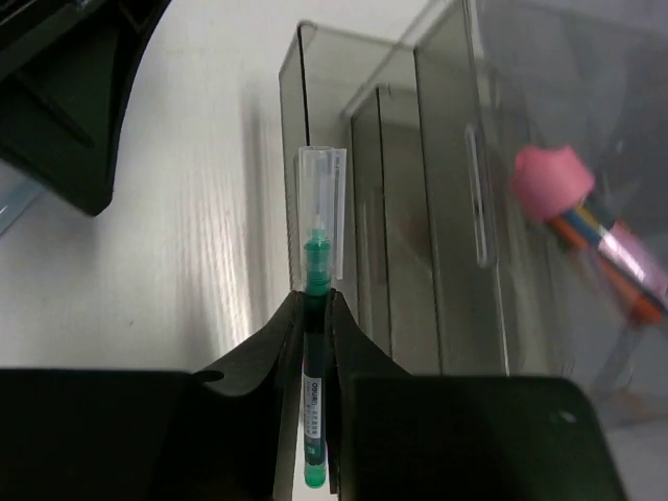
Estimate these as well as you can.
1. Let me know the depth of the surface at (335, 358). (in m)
About 0.088 m.
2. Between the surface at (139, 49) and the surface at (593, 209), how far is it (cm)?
Roughly 25.4 cm in a straight line.
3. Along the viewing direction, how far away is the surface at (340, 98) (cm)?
Looks like 36.5 cm.
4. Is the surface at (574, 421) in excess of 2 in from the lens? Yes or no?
No.
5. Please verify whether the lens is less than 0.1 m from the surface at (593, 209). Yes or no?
No.
